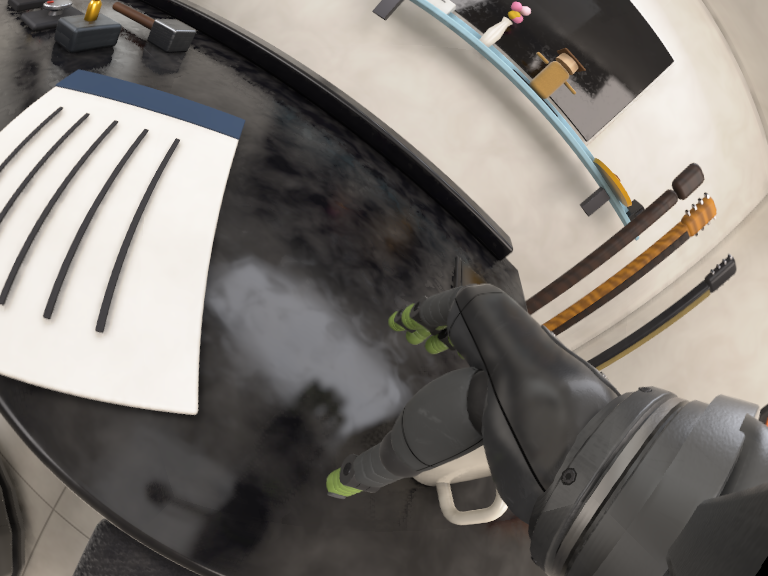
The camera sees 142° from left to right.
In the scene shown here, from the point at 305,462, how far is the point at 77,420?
0.151 metres

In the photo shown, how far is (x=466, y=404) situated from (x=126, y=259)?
229mm

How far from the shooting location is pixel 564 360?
0.077 metres

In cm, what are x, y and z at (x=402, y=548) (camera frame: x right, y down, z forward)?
(1.4, 19.9, 17.8)

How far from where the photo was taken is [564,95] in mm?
1335

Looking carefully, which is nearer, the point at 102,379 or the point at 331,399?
the point at 102,379

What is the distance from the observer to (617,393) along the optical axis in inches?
2.75

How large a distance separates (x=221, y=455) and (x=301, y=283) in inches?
6.56

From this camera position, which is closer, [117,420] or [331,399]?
[117,420]

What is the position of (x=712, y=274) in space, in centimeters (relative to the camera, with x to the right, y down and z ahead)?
(139.5, -5.7, 78.2)

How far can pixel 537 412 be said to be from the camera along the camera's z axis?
67 mm

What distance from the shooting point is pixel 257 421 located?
0.593ft

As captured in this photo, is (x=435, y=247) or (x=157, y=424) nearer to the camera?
(x=157, y=424)

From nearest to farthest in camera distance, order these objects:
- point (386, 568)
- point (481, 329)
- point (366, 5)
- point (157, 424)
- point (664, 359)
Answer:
1. point (481, 329)
2. point (157, 424)
3. point (386, 568)
4. point (366, 5)
5. point (664, 359)

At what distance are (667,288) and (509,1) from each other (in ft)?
8.207

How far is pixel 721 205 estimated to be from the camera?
1352 mm

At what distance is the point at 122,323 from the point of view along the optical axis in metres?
0.145

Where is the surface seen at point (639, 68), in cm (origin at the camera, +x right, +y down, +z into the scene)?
(152.3, -130.8, 105.7)

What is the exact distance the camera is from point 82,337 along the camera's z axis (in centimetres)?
12.1

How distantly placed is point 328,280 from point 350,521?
217mm

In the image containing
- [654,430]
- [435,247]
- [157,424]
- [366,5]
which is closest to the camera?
[654,430]

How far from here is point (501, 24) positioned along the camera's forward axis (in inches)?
41.14

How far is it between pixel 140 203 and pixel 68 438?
0.598 ft
